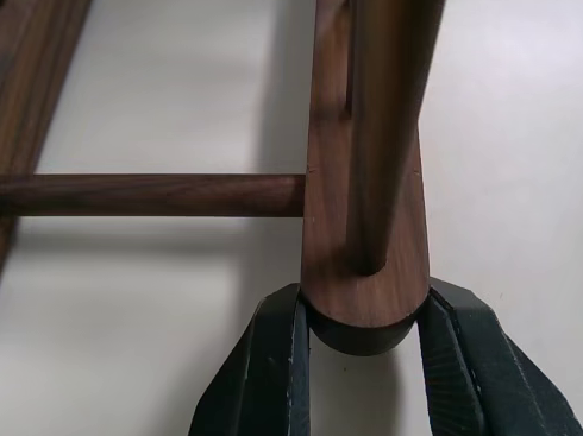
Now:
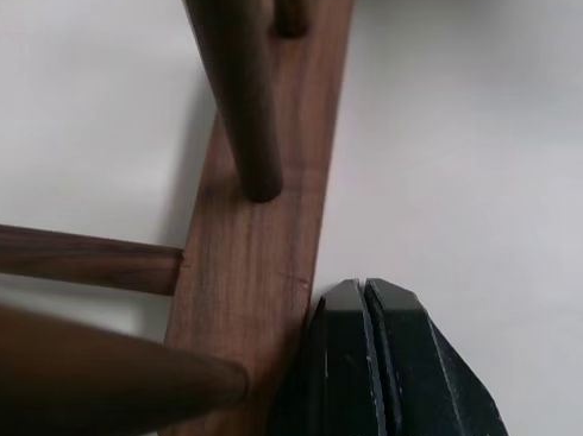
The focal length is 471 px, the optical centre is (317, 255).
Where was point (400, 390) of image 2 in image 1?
on the gripper
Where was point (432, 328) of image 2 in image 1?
on the gripper
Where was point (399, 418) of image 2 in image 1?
on the gripper
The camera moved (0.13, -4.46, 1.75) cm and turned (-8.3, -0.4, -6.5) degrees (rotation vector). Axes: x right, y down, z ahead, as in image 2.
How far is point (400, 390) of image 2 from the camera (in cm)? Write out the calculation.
In image 1: it moves with the camera, so can't triangulate
Estimated depth: about 6.3 cm
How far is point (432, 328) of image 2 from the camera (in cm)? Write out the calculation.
In image 1: it moves with the camera, so can't triangulate
Estimated depth: about 7.6 cm
